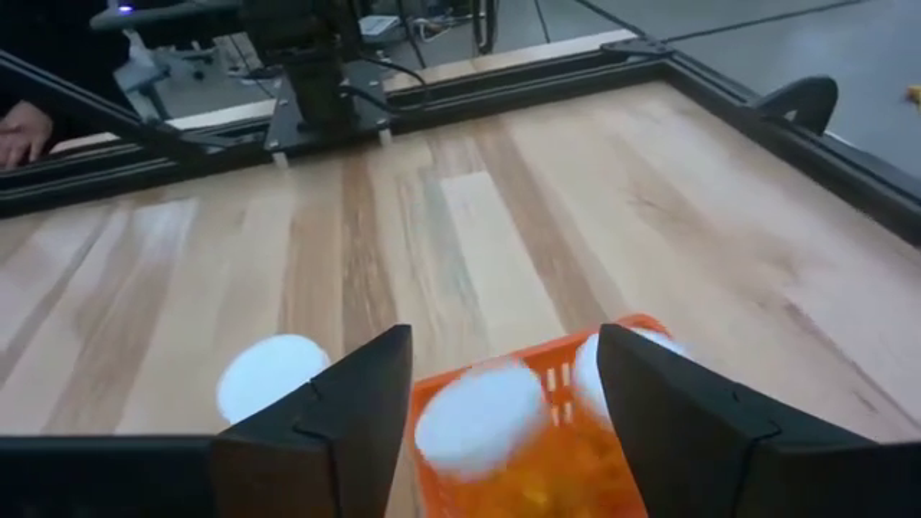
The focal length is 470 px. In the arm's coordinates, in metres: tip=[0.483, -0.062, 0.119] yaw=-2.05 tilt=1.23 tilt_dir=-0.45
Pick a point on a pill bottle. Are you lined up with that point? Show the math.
Pill bottle: pixel (491, 441)
Going straight down, the gripper lands at: (511, 440)
Gap right in the image ≈ -0.006 m
Gap up in the image ≈ 0.000 m
Image right, in the arm's axes = (cos(yaw), sin(yaw)) = (cos(-2.05), sin(-2.05)) = (-0.461, -0.887)
Image up, in the arm's axes = (-sin(yaw), cos(yaw)) = (0.887, -0.461)
Move = gap right · image right + gap up · image up = -0.006 · (-0.461, -0.887) + 0.000 · (0.887, -0.461) = (0.003, 0.005) m
Goal = tip + move = (0.483, -0.062) + (0.003, 0.005) = (0.486, -0.057) m
Length of the move = √(0.003² + 0.005²) = 0.006 m
Lined up (within 0.02 m)? 0.006 < 0.02, so yes
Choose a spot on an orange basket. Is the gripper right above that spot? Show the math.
Orange basket: pixel (549, 357)
Going straight down, the gripper lands at: (511, 440)
Gap right in the image ≈ 0.019 m
Gap up in the image ≈ 0.053 m
Image right, in the arm's axes = (cos(yaw), sin(yaw)) = (cos(-2.05), sin(-2.05)) = (-0.461, -0.887)
Image up, in the arm's axes = (-sin(yaw), cos(yaw)) = (0.887, -0.461)
Move = gap right · image right + gap up · image up = 0.019 · (-0.461, -0.887) + 0.053 · (0.887, -0.461) = (0.038, -0.041) m
Goal = tip + move = (0.483, -0.062) + (0.038, -0.041) = (0.521, -0.103) m
Length of the move = √(0.038² + (-0.041)²) = 0.056 m
Lined up (within 0.02 m)? 0.056 ≥ 0.02, so no
